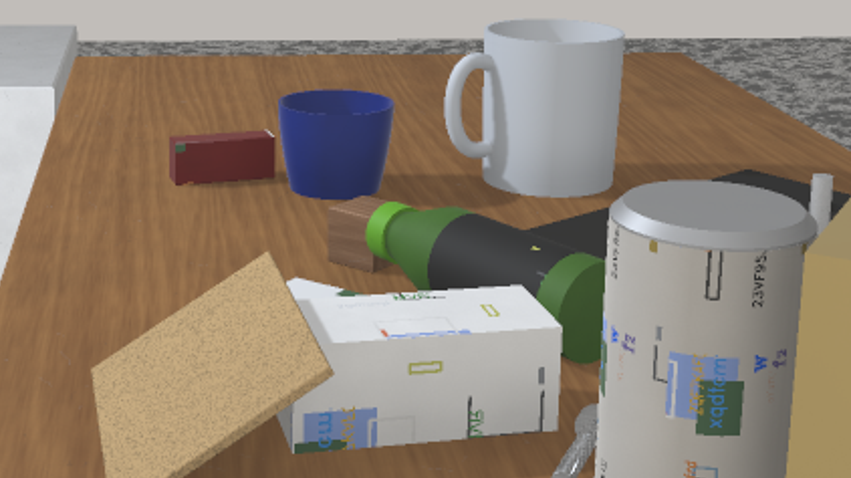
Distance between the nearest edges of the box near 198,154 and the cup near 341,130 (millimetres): 9
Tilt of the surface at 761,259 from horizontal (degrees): 89
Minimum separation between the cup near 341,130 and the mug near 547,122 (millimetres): 31
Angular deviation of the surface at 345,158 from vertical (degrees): 9
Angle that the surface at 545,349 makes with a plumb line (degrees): 0
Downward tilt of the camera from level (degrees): 18
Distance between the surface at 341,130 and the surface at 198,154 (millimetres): 100
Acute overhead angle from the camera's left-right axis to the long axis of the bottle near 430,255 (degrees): 50
